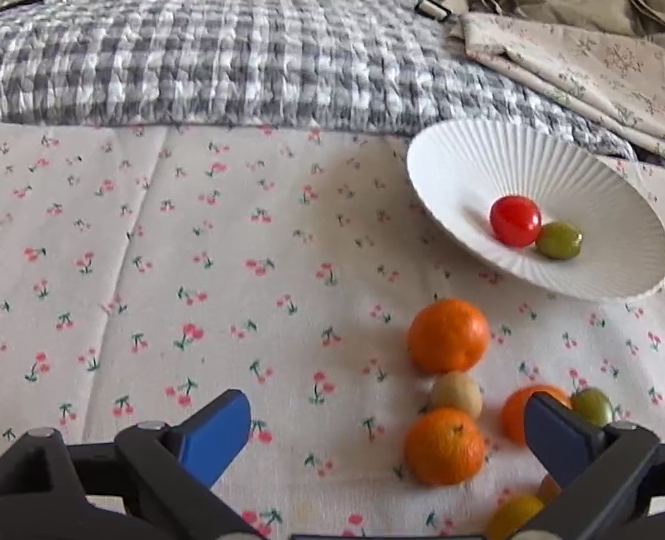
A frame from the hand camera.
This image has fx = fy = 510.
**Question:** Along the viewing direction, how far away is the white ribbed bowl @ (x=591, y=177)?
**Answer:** 39.7 centimeters

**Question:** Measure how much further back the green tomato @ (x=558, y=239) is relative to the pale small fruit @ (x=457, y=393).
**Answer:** 9.8 centimeters

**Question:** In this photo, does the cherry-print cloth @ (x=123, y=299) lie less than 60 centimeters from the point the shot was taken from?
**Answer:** yes

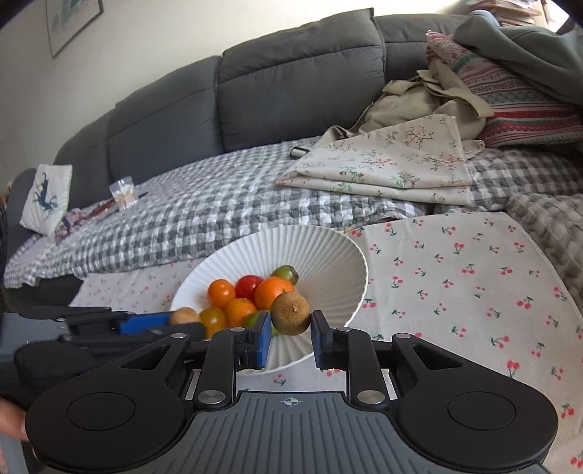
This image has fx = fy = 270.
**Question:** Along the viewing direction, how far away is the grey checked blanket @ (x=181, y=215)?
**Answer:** 46.4 centimeters

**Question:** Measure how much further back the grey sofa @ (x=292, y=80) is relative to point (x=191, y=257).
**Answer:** 30.2 centimeters

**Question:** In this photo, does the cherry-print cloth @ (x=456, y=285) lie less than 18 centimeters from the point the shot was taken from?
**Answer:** no

